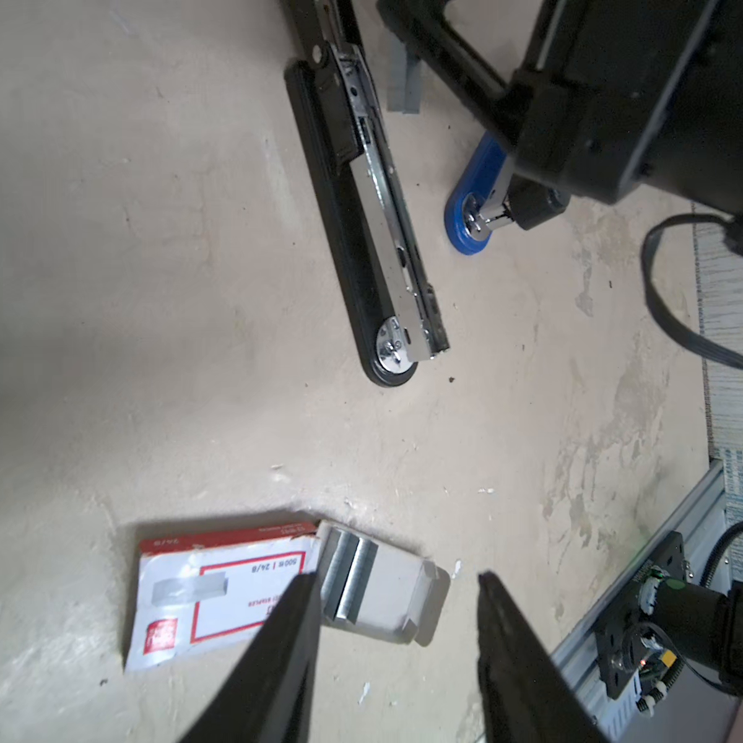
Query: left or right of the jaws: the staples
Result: left
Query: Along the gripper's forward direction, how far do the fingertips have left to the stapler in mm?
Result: 144
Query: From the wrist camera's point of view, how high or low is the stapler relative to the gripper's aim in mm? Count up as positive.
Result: +57
